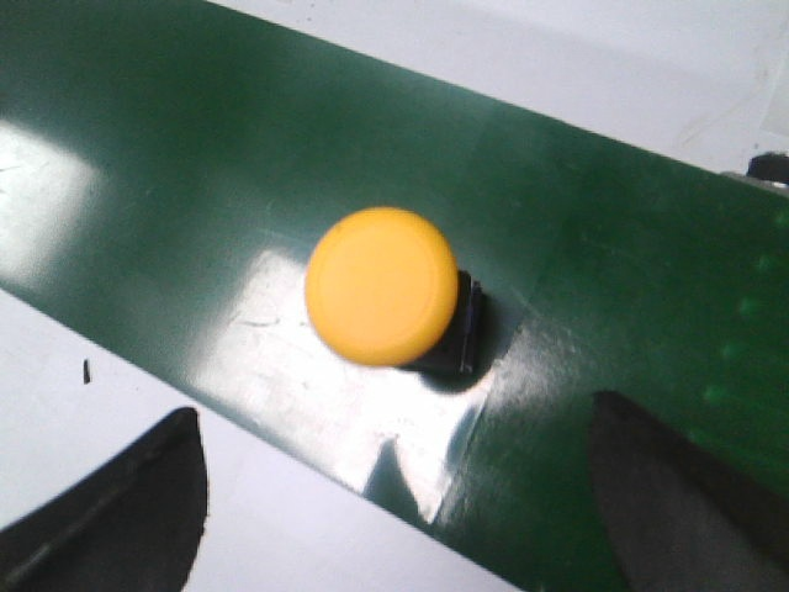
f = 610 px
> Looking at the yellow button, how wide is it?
about 3.6 cm
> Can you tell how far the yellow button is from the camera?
about 14.0 cm
